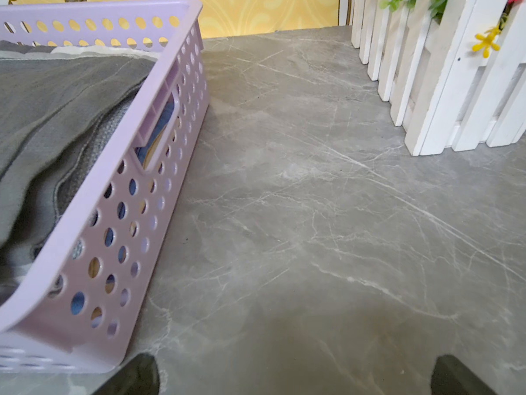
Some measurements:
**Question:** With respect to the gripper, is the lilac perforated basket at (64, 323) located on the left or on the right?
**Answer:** left

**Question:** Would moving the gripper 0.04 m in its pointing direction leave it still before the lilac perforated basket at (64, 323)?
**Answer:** nope

